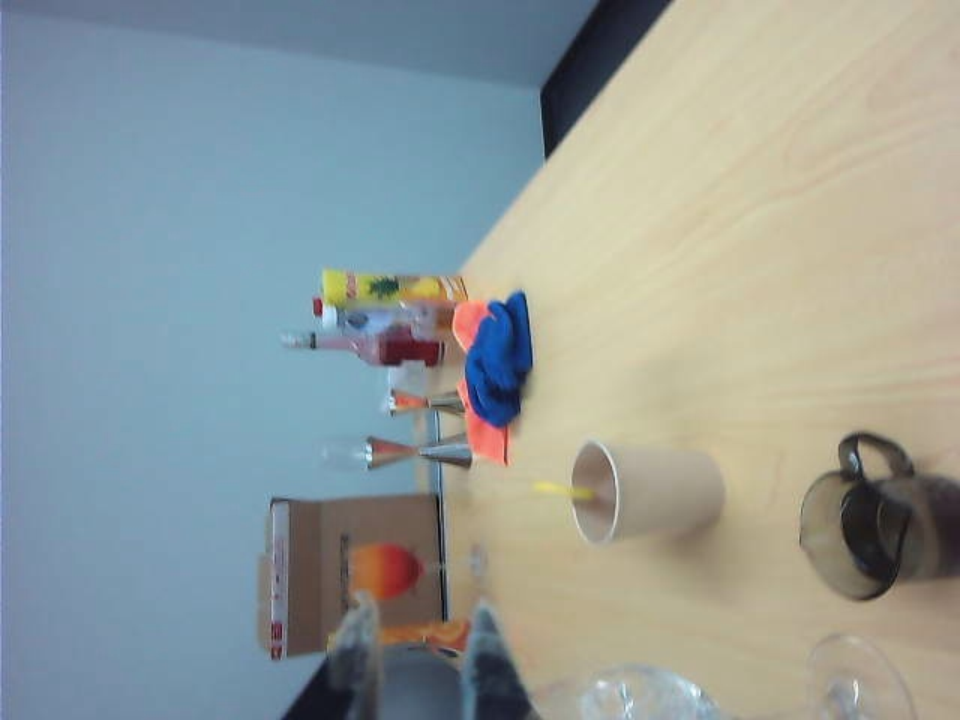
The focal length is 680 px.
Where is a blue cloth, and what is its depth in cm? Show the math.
Position in the image: (501, 351)
Endpoints: (498, 302), (498, 426)
Apparent size = 426 - 302 = 124 px
True size: about 16.3 cm
Depth = focal length * true size / apparent size = 680 * 16.3 / 124 = 89.4 cm
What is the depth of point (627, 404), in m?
0.635
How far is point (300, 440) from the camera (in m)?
2.045
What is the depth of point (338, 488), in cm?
205.4
